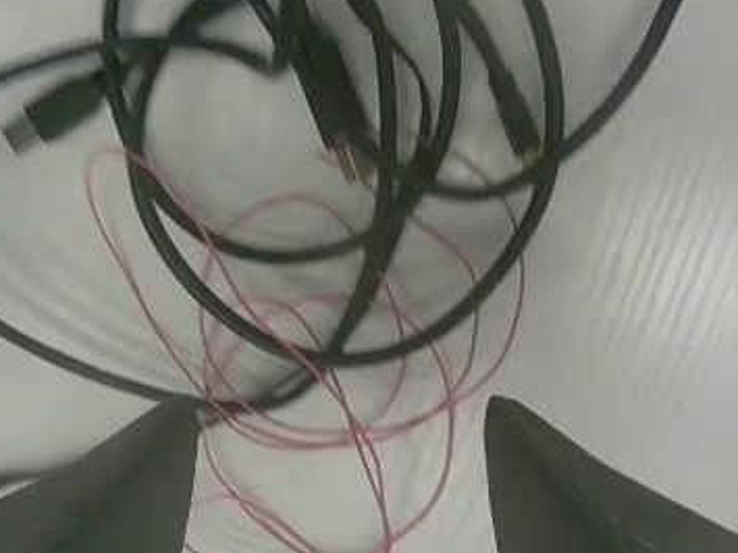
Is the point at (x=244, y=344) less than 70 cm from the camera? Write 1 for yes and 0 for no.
1

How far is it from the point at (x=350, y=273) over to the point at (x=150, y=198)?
7.3 cm

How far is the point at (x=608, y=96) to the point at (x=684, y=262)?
5.9 cm

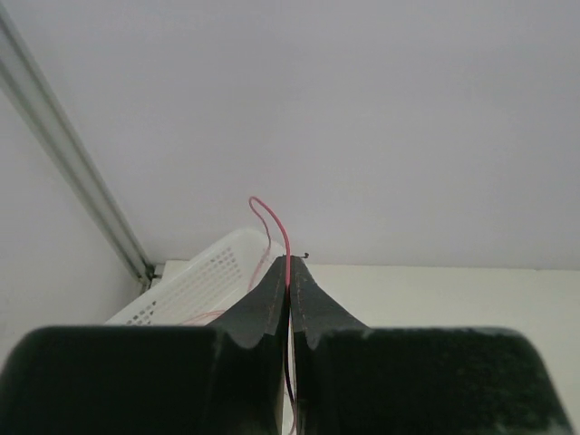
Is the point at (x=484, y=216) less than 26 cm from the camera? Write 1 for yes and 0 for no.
0

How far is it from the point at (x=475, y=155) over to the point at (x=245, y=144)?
28.8 cm

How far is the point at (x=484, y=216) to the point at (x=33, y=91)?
60.3 cm

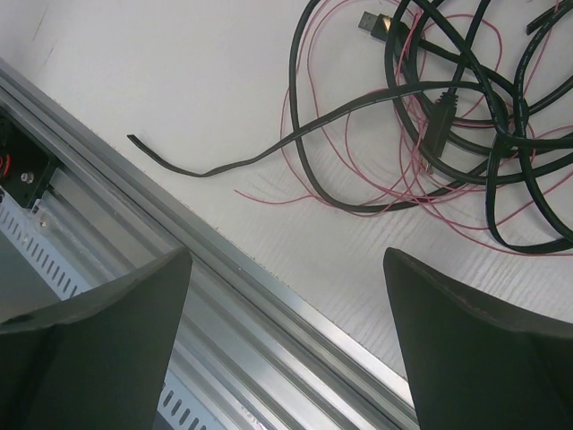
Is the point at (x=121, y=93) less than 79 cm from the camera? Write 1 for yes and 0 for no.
1

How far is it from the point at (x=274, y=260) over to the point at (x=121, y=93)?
24.6 cm

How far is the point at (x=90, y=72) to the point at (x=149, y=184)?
15.9 cm

